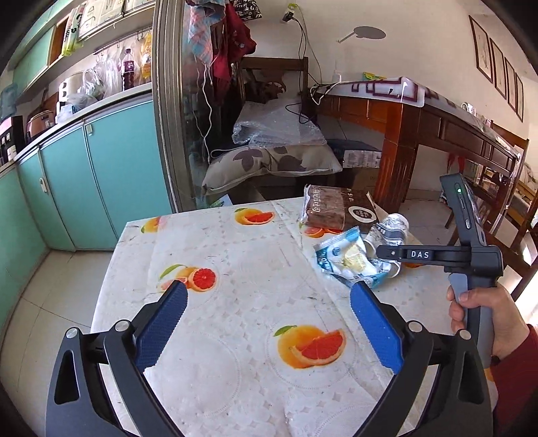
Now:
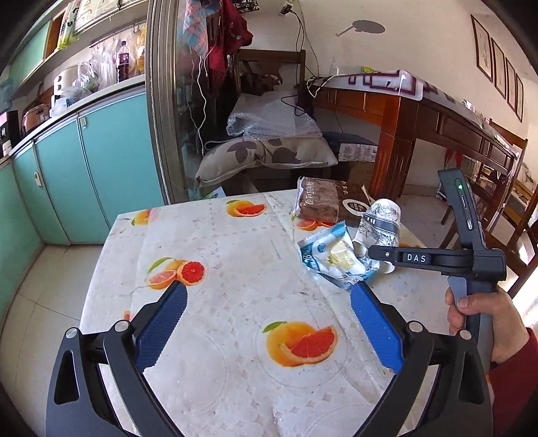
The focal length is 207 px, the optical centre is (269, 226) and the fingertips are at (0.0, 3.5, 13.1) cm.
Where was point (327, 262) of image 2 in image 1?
[341, 265]
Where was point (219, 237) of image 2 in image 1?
[229, 245]
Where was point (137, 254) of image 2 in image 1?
[147, 262]
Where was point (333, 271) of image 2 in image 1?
[346, 273]
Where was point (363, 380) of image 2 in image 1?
[371, 380]
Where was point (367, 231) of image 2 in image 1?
[376, 236]
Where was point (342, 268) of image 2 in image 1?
[354, 271]
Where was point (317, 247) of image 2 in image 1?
[331, 250]
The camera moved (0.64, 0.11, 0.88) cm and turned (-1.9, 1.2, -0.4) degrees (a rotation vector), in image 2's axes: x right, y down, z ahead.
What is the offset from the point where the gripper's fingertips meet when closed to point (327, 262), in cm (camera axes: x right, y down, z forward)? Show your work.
In image 1: (341, 265)
Lens distortion: small
Without the rotation = (341, 265) rotated by (1.9, -1.2, 0.4) degrees = (336, 258)
Disparity in x = 336 - 327 = 9 px, too small to triangulate
Depth ≈ 22.0 cm
Right of the camera ≈ 6.5 cm
Down from the camera ≈ 4.0 cm
Offset = (right, down, depth) - fingertips = (6.5, 4.0, 22.0) - (0.0, 3.5, 13.1) = (6.5, 0.5, 8.9) cm
Between the fingers? no
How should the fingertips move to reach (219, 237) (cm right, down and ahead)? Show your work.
In image 1: (229, 245)
Lens distortion: small
Without the rotation = (229, 245) rotated by (1.9, -1.2, 0.4) degrees = (224, 238)
Disparity in x = 224 - 219 = 5 px, too small to triangulate
Depth ≈ 29.7 cm
Right of the camera ≈ -7.3 cm
Down from the camera ≈ 1.7 cm
Offset = (right, down, depth) - fingertips = (-7.3, 1.7, 29.7) - (0.0, 3.5, 13.1) = (-7.3, -1.8, 16.6) cm
Between the fingers? no
